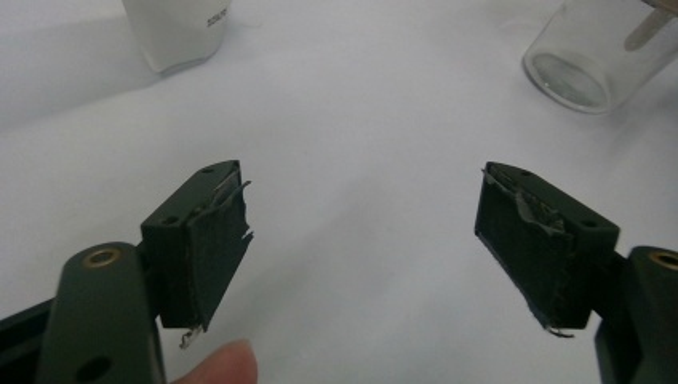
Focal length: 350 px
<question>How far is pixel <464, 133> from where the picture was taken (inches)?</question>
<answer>Roughly 8.5in.</answer>
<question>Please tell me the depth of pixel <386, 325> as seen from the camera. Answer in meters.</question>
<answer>I'd say 0.140m.</answer>
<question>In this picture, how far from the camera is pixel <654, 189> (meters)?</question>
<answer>Roughly 0.228m from the viewpoint.</answer>
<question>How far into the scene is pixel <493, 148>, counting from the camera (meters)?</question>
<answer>I'd say 0.214m.</answer>
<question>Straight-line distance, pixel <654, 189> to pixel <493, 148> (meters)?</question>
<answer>Roughly 0.117m.</answer>
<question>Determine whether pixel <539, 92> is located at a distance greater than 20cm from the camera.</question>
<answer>yes</answer>
